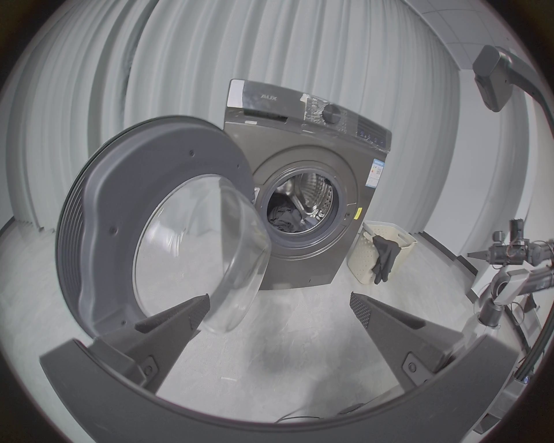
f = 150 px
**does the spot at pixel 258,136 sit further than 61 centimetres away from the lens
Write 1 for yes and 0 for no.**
0

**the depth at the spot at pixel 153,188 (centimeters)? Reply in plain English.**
About 13.2 centimetres from the camera.

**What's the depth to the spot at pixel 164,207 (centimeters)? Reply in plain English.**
Depth: 15.0 centimetres.

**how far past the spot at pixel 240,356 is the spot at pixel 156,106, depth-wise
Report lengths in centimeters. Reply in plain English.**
The spot at pixel 156,106 is farther by 13.1 centimetres.

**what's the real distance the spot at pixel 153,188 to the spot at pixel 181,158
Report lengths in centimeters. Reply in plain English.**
About 4.9 centimetres apart.

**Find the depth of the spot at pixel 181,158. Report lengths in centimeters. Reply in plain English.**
The camera is 15.5 centimetres from the spot at pixel 181,158.

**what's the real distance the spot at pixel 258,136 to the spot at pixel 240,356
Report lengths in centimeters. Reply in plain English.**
approx 74.8 centimetres

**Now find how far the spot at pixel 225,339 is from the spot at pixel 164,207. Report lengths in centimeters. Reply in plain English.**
Around 58.9 centimetres, point to point.

